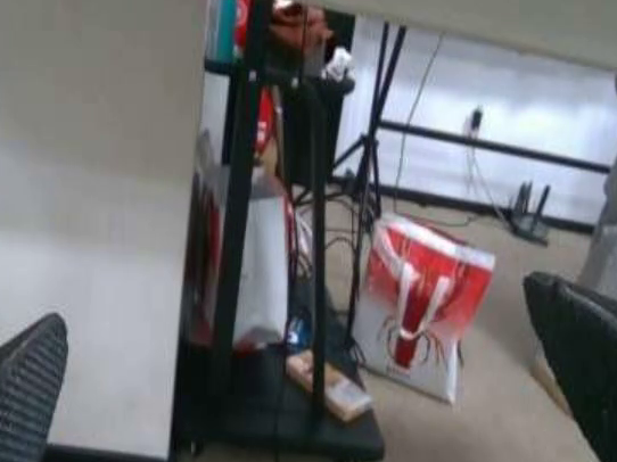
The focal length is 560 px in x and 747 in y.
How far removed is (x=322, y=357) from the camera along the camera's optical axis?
1098 millimetres

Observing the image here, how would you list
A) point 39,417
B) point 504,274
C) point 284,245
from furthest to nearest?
point 504,274, point 284,245, point 39,417

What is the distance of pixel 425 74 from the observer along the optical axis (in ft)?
9.890

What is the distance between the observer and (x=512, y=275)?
246.9cm

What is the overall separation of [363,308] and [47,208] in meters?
0.873

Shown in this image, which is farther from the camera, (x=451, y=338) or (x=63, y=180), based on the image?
(x=451, y=338)

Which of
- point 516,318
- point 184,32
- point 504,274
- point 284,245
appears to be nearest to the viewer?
point 184,32

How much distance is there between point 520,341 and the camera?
6.256 ft

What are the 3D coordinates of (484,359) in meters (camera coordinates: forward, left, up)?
(1.736, -0.528, -0.295)

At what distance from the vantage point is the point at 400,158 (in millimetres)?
3098

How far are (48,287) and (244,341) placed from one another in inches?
17.96

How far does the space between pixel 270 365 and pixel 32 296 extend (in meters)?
0.544

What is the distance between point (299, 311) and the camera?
1.451m

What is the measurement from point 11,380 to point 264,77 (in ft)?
2.887

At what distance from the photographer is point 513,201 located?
325.3cm

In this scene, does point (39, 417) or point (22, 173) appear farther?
point (22, 173)

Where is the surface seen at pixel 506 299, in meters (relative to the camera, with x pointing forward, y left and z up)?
(2.207, -0.748, -0.203)

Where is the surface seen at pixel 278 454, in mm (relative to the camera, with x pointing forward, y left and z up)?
(1121, 61, -345)

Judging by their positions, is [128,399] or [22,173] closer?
[22,173]

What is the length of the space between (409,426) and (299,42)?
0.734 meters

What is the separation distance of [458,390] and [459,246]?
30.8 cm

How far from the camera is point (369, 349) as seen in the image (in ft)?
4.830

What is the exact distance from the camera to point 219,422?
1030 millimetres
